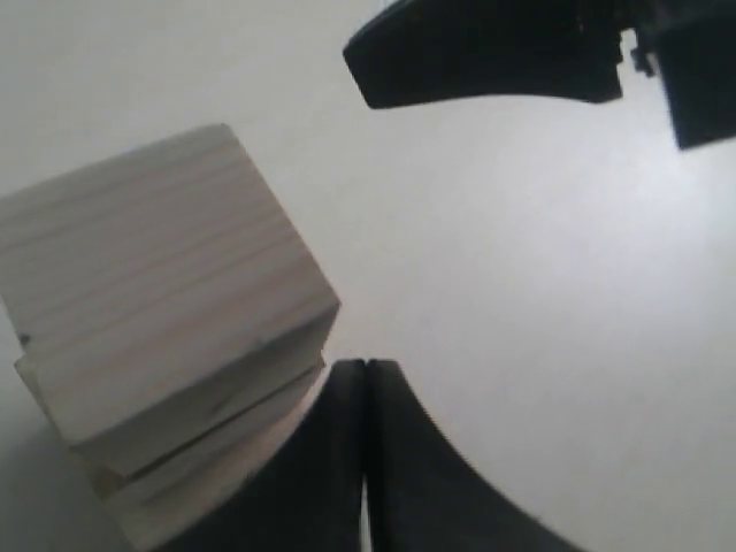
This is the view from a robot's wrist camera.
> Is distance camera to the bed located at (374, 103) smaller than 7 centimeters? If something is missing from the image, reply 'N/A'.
N/A
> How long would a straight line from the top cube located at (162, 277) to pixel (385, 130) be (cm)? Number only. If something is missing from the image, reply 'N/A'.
28.7
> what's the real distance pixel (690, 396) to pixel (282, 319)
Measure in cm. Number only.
31.6
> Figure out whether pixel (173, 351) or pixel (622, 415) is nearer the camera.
pixel (173, 351)
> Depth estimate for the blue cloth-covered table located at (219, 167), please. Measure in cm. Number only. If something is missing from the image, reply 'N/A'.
N/A
